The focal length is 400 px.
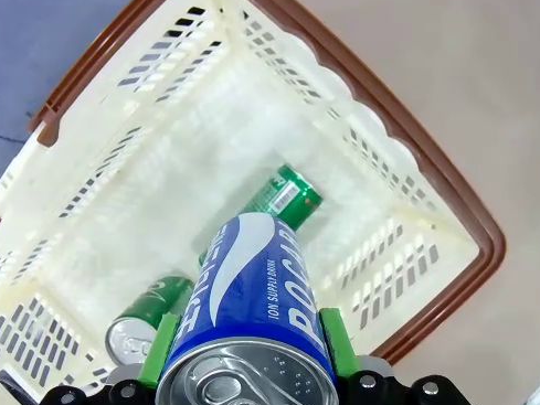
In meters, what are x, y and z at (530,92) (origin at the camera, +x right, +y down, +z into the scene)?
(0.302, -0.131, 0.385)

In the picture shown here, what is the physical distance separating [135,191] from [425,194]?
0.966 ft

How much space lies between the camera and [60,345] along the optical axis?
0.38 metres

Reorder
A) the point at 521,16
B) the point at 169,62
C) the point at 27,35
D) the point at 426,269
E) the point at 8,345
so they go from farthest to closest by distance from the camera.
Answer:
the point at 27,35
the point at 521,16
the point at 8,345
the point at 169,62
the point at 426,269

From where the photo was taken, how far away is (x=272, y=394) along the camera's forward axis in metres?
0.10

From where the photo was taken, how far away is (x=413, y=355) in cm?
42.4

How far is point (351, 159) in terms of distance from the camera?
38.5 centimetres

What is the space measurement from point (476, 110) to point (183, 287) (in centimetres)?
36.3

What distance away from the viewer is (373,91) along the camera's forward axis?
196mm

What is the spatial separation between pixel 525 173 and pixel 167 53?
0.39 m

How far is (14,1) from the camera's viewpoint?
1.22 m

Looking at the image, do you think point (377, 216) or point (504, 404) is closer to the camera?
point (377, 216)

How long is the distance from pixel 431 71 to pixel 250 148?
0.689 feet

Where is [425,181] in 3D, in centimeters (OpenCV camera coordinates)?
(8.5, -1.2, 20.8)

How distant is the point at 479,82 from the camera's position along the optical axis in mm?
387

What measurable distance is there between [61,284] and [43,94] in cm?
112.6

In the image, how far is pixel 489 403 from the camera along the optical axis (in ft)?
1.42

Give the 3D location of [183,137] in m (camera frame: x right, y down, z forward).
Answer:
(-0.088, -0.067, 0.401)

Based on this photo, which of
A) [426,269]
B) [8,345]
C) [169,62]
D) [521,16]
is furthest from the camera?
[521,16]

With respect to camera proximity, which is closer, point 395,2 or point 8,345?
point 8,345

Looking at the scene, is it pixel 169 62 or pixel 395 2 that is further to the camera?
pixel 395 2

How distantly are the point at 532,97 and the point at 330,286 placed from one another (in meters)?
0.32

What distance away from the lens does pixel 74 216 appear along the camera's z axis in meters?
0.39
